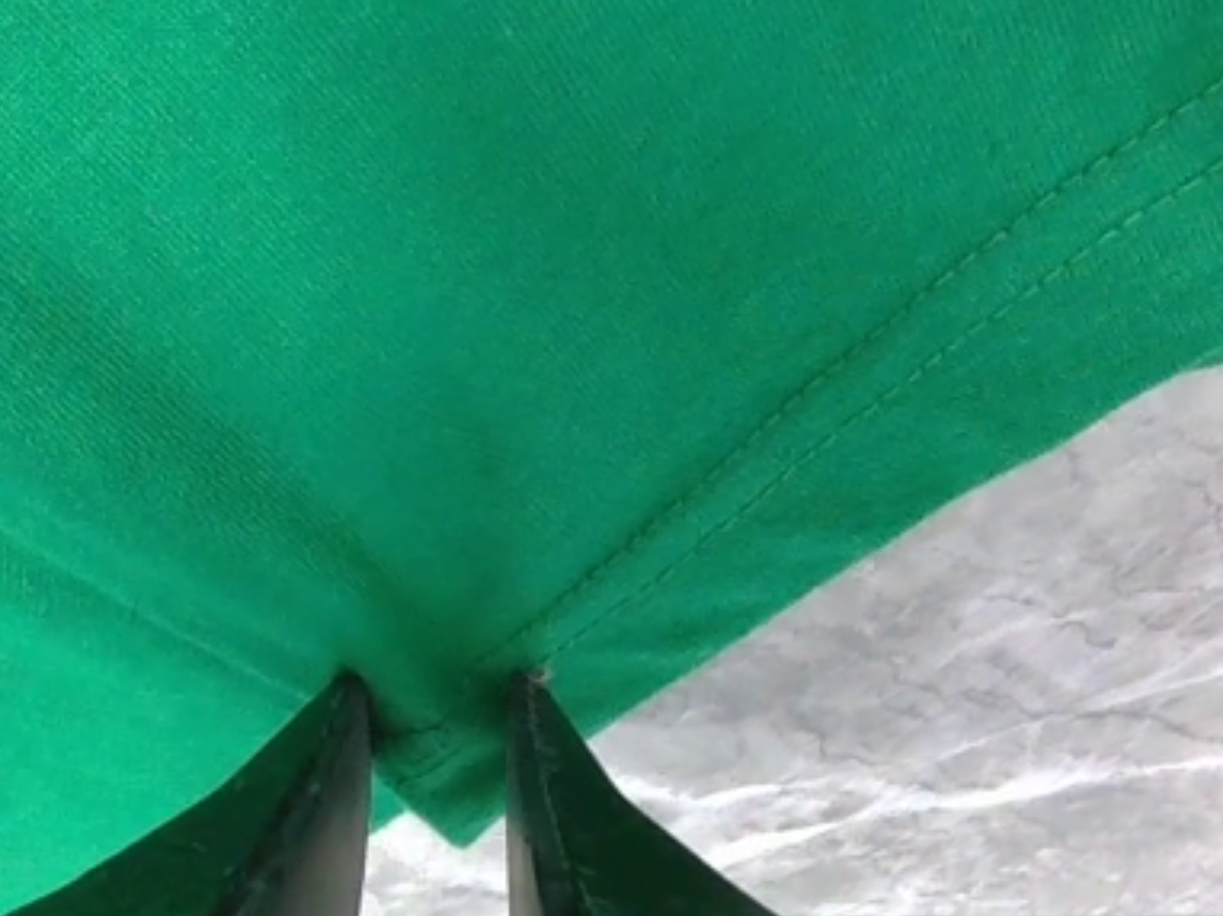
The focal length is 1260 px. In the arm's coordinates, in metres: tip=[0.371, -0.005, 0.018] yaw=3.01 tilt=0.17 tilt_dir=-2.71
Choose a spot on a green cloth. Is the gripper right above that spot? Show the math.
Green cloth: pixel (72, 177)
Where the gripper would land: (434, 704)
Gap right in the image ~ -0.026 m
Gap up in the image ~ 0.069 m
Image right, in the arm's axes = (cos(yaw), sin(yaw)) = (cos(3.01), sin(3.01)) = (-0.991, 0.131)
Image up, in the arm's axes = (-sin(yaw), cos(yaw)) = (-0.131, -0.991)
Move = gap right * image right + gap up * image up = -0.026 * (-0.991, 0.131) + 0.069 * (-0.131, -0.991) = (0.017, -0.072) m
Target = tip + move = (0.371, -0.005) + (0.017, -0.072) = (0.388, -0.077) m
Length of the move = sqrt(0.017**2 + (-0.072)**2) = 0.074 m
Lined up (within 0.02 m)? 0.074 >= 0.02, so no
